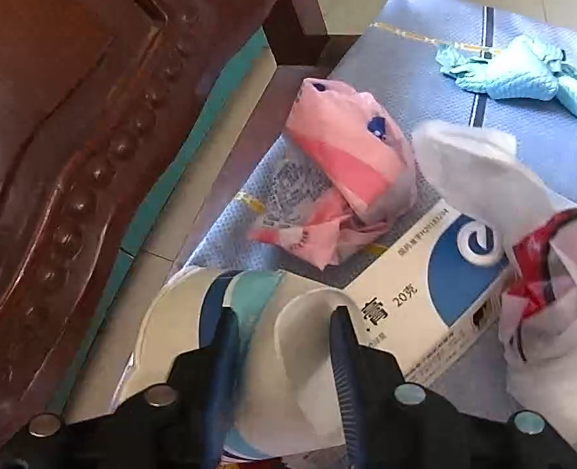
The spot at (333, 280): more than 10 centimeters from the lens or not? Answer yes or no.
Yes.
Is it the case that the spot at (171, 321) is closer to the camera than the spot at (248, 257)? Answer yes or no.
Yes.
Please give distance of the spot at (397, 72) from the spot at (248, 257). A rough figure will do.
15 centimeters.
